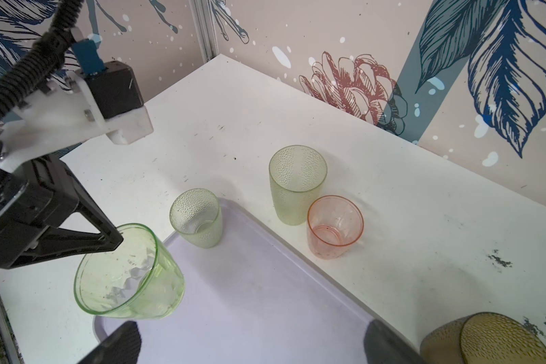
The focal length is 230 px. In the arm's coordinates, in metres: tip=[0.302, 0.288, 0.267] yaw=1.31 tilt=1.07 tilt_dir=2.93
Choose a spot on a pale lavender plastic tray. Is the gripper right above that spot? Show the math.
Pale lavender plastic tray: at (259, 340)
Spot straight below the gripper: (267, 356)
Gap right in the picture ≈ -0.012 m
Gap up in the picture ≈ 0.017 m
Picture right, in the arm's axes = (cos(yaw), sin(yaw)) = (cos(1.31), sin(1.31)) = (0.258, 0.966)
Picture up, in the arm's axes = (-sin(yaw), cos(yaw)) = (-0.966, 0.258)
Move = gap right × picture right + gap up × picture up = -0.012 × (0.258, 0.966) + 0.017 × (-0.966, 0.258) = (-0.020, -0.007) m
Target = tip + move = (0.302, 0.288) + (-0.020, -0.007) = (0.282, 0.281) m
Distance to move = √((-0.020)² + (-0.007)²) = 0.021 m
Lined up (within 0.02 m)? 0.021 ≥ 0.02, so no
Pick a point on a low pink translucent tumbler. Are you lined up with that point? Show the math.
Low pink translucent tumbler: at (336, 223)
Spot straight below the gripper: (267, 356)
Gap right in the picture ≈ 0.117 m
Gap up in the picture ≈ 0.166 m
Picture right, in the arm's axes = (cos(yaw), sin(yaw)) = (cos(1.31), sin(1.31)) = (0.258, 0.966)
Picture up, in the arm's axes = (-sin(yaw), cos(yaw)) = (-0.966, 0.258)
Move = gap right × picture right + gap up × picture up = 0.117 × (0.258, 0.966) + 0.166 × (-0.966, 0.258) = (-0.130, 0.156) m
Target = tip + move = (0.302, 0.288) + (-0.130, 0.156) = (0.172, 0.444) m
Distance to move = √((-0.130)² + 0.156²) = 0.203 m
Lined up (within 0.02 m)? 0.203 ≥ 0.02, so no
